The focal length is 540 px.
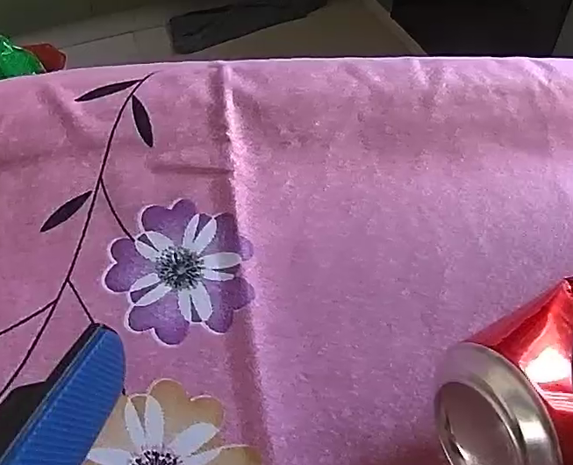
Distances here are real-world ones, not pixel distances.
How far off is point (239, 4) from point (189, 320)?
5.187 feet

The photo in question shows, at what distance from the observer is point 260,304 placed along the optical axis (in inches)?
8.55

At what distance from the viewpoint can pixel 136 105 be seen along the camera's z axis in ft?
0.836

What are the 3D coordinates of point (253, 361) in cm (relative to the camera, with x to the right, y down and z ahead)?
(-1.3, 4.9, 20.2)

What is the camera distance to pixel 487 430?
145mm

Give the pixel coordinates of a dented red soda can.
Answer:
(571, 378)

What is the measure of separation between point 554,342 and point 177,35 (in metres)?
1.547

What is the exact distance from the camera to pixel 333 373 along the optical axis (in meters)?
0.200

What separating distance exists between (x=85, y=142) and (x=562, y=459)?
23.6 cm

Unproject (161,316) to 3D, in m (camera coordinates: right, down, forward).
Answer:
(-0.050, 0.034, 0.212)

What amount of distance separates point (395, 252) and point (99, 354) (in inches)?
6.08

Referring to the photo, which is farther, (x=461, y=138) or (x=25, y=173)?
(x=461, y=138)

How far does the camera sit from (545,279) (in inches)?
8.91

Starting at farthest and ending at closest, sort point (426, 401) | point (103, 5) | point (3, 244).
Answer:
1. point (103, 5)
2. point (3, 244)
3. point (426, 401)

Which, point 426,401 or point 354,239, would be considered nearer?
point 426,401

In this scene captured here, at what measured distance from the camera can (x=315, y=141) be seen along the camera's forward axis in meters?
0.259

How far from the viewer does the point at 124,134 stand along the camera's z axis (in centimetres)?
25.0

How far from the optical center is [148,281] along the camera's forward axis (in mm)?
221

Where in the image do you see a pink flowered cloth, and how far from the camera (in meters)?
[308, 220], 0.241 meters
